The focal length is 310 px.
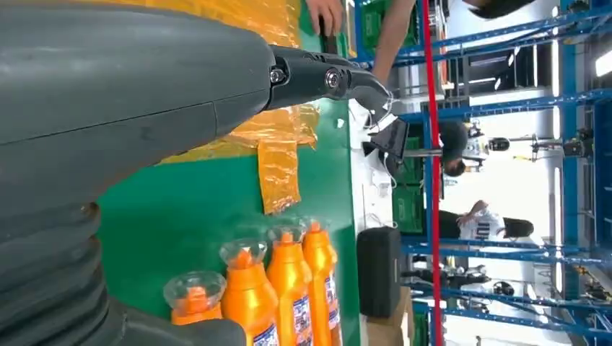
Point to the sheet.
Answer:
(278, 159)

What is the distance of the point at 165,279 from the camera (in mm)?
322

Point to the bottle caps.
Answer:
(245,257)

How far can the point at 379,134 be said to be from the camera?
94.7cm

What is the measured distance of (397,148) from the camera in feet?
3.123

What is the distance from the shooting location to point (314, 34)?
0.698 m

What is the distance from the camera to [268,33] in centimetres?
52.7

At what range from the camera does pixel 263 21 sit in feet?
1.710
